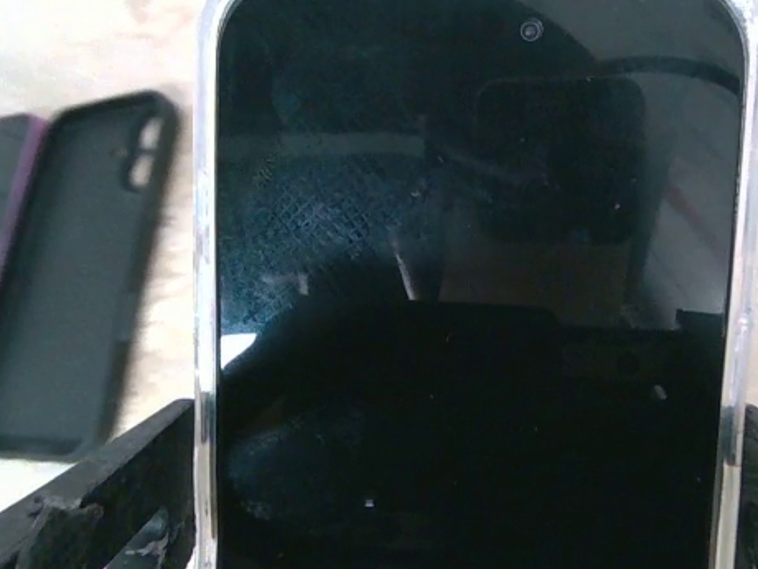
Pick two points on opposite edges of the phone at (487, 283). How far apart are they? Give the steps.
Real size ≈ 7.2 cm
Edges: (197, 282), (744, 284)
Size in pixels = sqrt((744 - 197)^2 + (284 - 282)^2) = 547 px
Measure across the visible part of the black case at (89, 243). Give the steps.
Real size ≈ 15.1 cm
Edges: (23, 458), (135, 95)
Size in pixels = sqrt((135 - 23)^2 + (458 - 95)^2) = 380 px
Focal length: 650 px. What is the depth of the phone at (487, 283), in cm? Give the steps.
Depth = focal length * real size / size in pixels = 650 * 7.2 / 547 = 8.6 cm
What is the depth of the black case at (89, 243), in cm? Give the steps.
Depth = focal length * real size / size in pixels = 650 * 15.1 / 380 = 25.8 cm
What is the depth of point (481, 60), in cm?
8.2
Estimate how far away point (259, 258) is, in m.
0.085
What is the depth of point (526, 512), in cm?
8.4
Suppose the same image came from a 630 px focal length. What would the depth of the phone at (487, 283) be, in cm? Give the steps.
Depth = focal length * real size / size in pixels = 630 * 7.2 / 547 = 8.3 cm
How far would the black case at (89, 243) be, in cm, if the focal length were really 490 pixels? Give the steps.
Depth = focal length * real size / size in pixels = 490 * 15.1 / 380 = 19.5 cm
